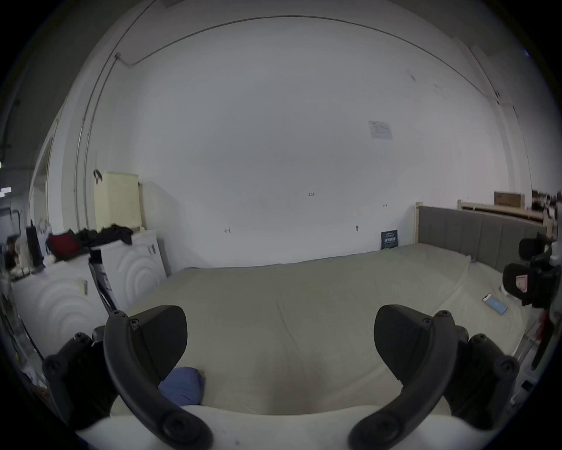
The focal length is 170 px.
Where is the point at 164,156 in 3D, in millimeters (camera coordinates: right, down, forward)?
(-1010, -597, 1135)

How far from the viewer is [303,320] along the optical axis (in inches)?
21.26

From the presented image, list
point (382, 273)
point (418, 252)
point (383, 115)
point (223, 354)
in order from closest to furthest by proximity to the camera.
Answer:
1. point (223, 354)
2. point (382, 273)
3. point (418, 252)
4. point (383, 115)

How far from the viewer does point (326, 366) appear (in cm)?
33.2

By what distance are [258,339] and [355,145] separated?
134.9 centimetres

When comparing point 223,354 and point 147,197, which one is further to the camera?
point 147,197

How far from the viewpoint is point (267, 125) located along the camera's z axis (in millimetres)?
1099

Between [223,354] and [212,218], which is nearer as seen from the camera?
[223,354]

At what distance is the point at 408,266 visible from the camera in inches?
30.09

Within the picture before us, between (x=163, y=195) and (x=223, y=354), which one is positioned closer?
(x=223, y=354)

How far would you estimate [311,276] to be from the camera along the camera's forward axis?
0.89 metres

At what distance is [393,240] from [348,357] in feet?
3.86

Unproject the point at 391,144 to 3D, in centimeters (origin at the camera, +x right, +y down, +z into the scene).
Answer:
(92.7, -68.0, 109.5)

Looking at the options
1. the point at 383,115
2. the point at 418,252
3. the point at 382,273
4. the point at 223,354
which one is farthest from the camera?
the point at 383,115

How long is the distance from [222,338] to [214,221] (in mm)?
909

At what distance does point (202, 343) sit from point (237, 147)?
120.2 centimetres

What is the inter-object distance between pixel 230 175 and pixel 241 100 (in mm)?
633

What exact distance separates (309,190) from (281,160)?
0.965 feet

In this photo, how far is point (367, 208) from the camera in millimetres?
1177

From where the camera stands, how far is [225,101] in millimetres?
1065

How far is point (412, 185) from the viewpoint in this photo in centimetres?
113.6

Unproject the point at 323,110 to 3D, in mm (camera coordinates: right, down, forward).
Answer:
(327, -896, 1071)

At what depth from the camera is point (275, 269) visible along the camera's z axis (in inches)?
41.51
